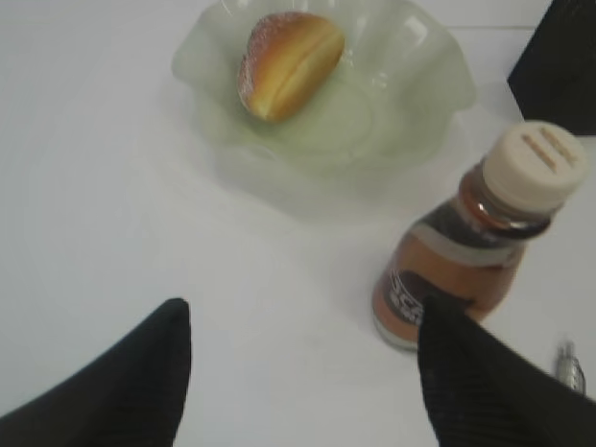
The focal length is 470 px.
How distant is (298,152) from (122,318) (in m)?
0.173

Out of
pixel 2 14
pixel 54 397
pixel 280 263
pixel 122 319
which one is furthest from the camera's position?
pixel 2 14

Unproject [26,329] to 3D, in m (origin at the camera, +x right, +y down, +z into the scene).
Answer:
(-0.161, 0.063, 0.285)

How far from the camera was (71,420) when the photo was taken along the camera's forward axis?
0.069 metres

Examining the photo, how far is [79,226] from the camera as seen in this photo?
1.058ft

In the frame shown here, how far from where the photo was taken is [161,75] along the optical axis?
1.319 ft

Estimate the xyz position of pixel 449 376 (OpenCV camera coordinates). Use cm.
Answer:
(3.1, 3.1, 9.9)

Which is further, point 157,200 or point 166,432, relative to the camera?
point 157,200

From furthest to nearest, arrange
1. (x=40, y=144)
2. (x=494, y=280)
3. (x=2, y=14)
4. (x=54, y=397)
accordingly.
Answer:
1. (x=2, y=14)
2. (x=40, y=144)
3. (x=494, y=280)
4. (x=54, y=397)

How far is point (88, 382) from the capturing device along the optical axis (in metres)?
0.081

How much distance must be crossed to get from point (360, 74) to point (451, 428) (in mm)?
360

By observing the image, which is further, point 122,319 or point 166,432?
point 122,319

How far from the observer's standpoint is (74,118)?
0.371m

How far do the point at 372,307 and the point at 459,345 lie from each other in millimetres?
207

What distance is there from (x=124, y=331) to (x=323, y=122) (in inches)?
8.52

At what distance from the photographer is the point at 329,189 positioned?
352 millimetres

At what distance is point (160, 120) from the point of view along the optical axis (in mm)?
376

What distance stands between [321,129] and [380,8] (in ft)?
0.404

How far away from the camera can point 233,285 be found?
307 mm

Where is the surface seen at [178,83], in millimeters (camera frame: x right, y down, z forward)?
(-102, -118, 398)

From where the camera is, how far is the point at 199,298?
301mm

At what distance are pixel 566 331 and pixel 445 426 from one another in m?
0.249

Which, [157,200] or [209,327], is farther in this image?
[157,200]
